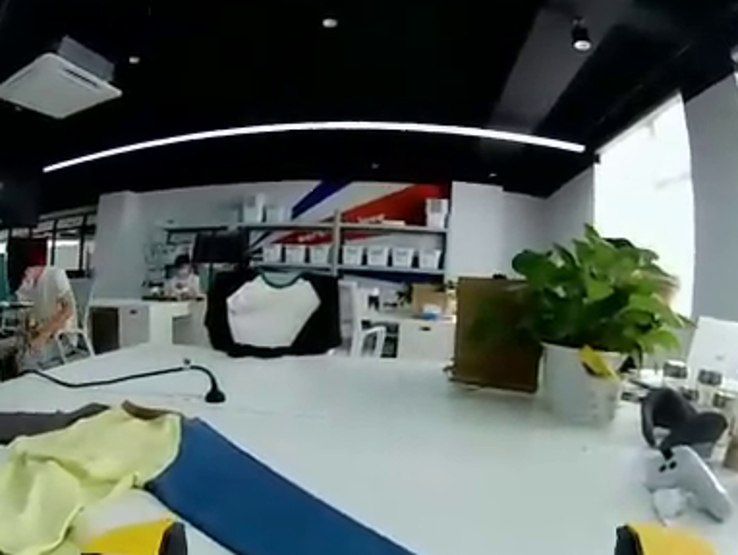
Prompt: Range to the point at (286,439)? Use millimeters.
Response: 508 mm.

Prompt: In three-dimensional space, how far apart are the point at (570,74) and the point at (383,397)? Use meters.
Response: 3.076 m.

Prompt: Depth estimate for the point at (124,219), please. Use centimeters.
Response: 560.0 cm.

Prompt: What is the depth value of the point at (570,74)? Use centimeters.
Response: 265.4 cm.

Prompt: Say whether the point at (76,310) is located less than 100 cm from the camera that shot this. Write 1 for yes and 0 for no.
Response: 0

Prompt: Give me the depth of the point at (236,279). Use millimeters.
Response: 1387 mm.

